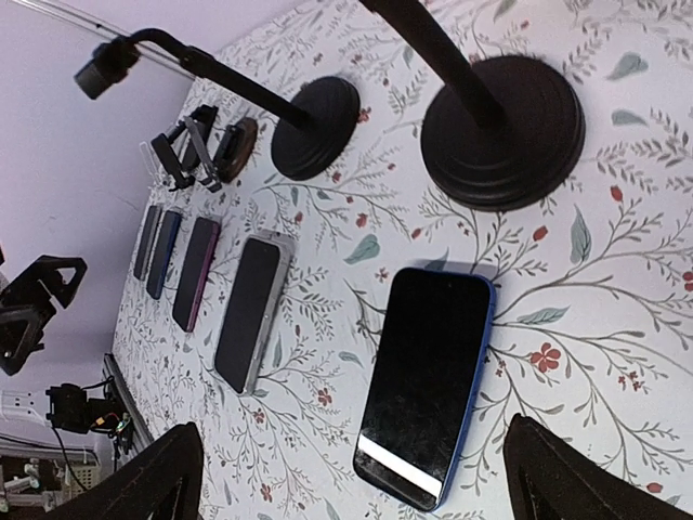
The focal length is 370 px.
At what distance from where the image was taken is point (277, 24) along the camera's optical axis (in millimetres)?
505

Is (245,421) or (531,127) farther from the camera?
(245,421)

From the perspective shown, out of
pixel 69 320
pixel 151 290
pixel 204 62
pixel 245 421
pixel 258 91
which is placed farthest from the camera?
pixel 69 320

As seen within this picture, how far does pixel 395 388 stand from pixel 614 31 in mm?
277

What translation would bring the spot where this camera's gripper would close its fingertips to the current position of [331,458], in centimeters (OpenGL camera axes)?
(-1.3, -9.7, -15.3)

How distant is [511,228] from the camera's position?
20.1cm

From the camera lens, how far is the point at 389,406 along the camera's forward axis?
218mm

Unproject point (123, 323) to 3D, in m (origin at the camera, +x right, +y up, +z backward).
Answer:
(-0.475, -0.139, -0.676)

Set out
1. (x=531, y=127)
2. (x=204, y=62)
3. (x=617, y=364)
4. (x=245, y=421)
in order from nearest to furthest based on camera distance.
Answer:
(x=617, y=364), (x=531, y=127), (x=204, y=62), (x=245, y=421)

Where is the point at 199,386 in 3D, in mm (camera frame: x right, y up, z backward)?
(-176, -152, -397)

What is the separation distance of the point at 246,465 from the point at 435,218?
0.284m

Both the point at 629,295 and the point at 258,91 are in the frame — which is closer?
the point at 629,295

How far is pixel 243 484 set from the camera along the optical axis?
12.10 inches

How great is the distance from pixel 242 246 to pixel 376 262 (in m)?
0.190

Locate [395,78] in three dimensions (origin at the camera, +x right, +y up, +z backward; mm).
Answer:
(41, 156, -293)

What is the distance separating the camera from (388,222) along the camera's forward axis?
0.867 ft

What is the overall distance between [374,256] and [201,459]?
193 millimetres

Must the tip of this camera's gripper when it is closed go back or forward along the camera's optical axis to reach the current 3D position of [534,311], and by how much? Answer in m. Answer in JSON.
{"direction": "forward", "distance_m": 0.088}

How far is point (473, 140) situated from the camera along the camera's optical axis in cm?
21.2

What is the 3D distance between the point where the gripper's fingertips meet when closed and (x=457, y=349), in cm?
11.9

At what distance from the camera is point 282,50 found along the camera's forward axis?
1.514 feet

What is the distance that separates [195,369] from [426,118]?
37.5cm

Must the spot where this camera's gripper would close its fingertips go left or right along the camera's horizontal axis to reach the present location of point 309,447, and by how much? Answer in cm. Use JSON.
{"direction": "left", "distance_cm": 3.2}

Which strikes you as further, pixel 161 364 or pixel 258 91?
pixel 161 364

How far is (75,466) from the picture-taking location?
685 millimetres

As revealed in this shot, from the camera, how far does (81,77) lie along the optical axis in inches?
7.58

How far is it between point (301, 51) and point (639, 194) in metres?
0.416
